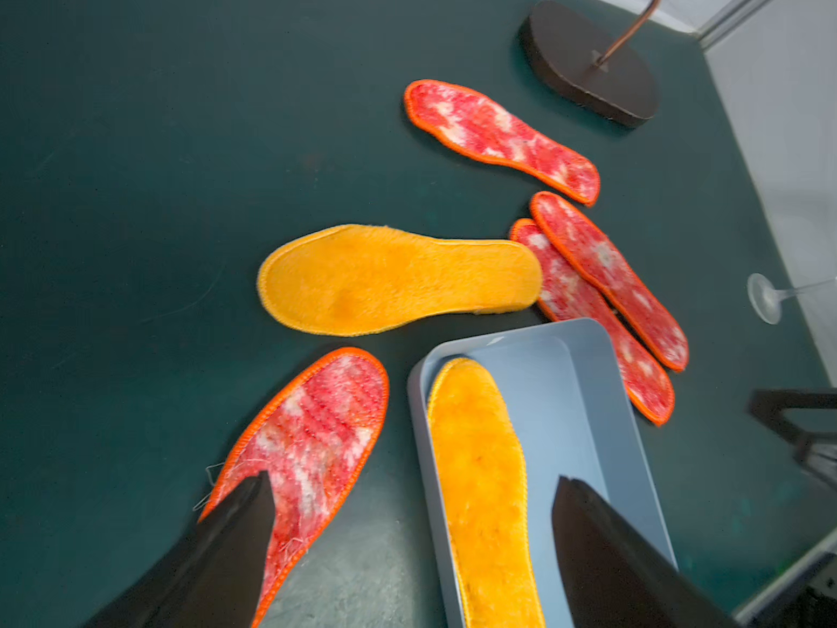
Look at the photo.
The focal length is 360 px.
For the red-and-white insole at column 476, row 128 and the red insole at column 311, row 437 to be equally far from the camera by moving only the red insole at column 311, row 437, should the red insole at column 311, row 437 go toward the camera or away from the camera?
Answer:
away from the camera
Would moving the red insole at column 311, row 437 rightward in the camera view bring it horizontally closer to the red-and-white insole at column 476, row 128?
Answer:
yes
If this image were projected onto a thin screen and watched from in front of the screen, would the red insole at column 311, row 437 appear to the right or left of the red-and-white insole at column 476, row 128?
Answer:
left
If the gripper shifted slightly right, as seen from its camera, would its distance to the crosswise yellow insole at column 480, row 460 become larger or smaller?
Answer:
smaller
